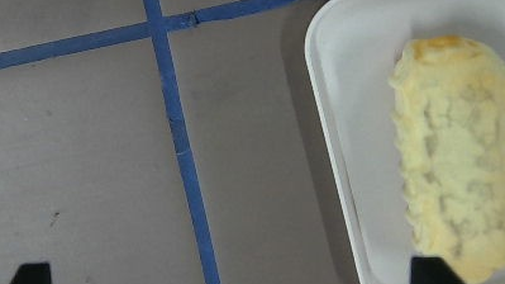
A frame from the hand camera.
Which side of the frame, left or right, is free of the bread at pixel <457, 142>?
left
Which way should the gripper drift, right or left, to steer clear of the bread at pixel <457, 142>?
left
